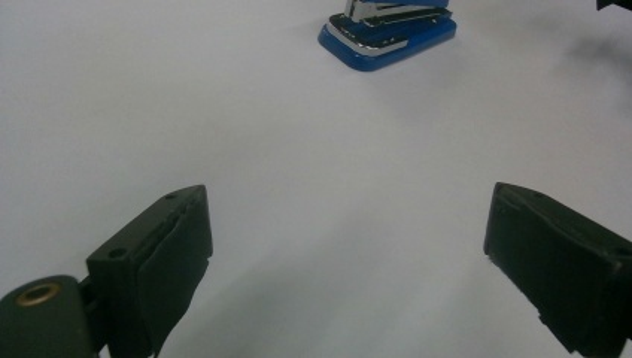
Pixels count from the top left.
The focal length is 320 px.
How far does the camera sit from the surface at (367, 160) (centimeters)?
18.5 cm
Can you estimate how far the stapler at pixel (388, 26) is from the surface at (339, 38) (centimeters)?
4.3 cm
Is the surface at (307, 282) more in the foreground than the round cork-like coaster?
There isn't a round cork-like coaster in this view.
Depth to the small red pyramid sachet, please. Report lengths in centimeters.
I can't tell, because I don't see any small red pyramid sachet.
